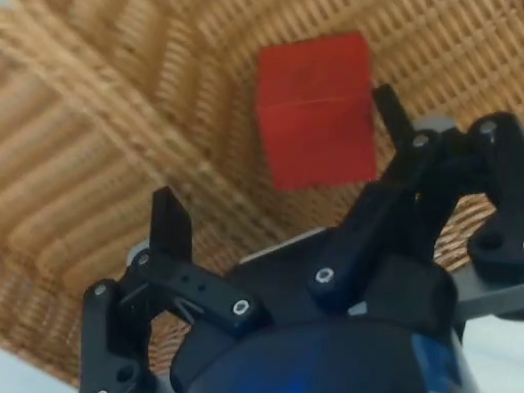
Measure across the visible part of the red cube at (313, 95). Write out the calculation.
Physical size ≈ 6.8 cm
Opposite edges: (308, 40), (322, 184)
Size in the image = sqrt((322 - 308)^2 + (184 - 40)^2) = 145 px
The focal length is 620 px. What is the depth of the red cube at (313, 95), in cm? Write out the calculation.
Depth = focal length * physical size / size in the image = 620 * 6.8 / 145 = 29.1 cm
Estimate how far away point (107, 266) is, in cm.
43.4
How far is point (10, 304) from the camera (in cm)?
41.7
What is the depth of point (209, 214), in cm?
31.8
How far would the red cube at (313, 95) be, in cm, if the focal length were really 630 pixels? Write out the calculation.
Depth = focal length * physical size / size in the image = 630 * 6.8 / 145 = 29.5 cm
